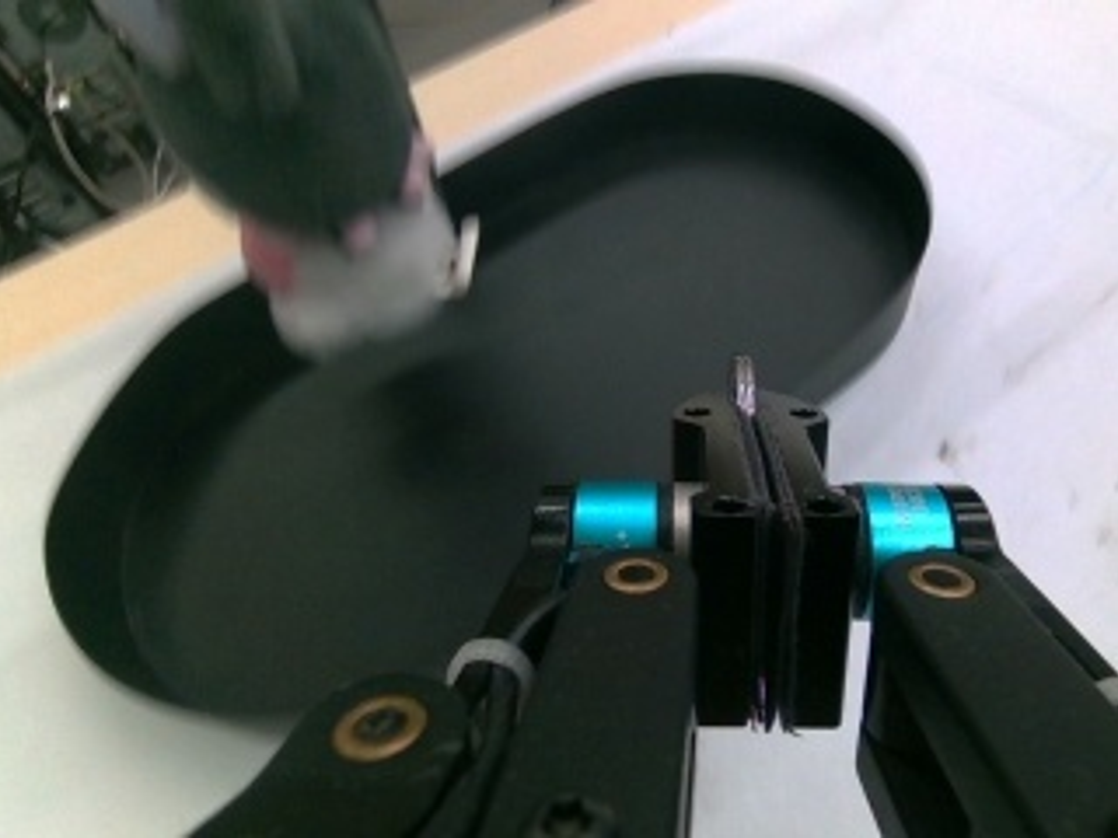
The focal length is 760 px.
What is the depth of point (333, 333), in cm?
21.6
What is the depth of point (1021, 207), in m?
0.297
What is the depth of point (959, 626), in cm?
6.3
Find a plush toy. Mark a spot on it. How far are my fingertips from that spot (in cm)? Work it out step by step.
Where the fingertips would meet: at (735, 469), depth ≈ 11.4 cm
Plush toy: at (277, 99), depth ≈ 15.7 cm
Forward = object depth - fingertip depth = 15.7 - 11.4 = 4.3 cm
Right of the fingertips ≈ -9.2 cm
Down from the fingertips ≈ -7.4 cm
Total distance = √(forward² + right² + down²) = √(4.3² + (-9.2)² + (-7.4)²) = 12.6 cm
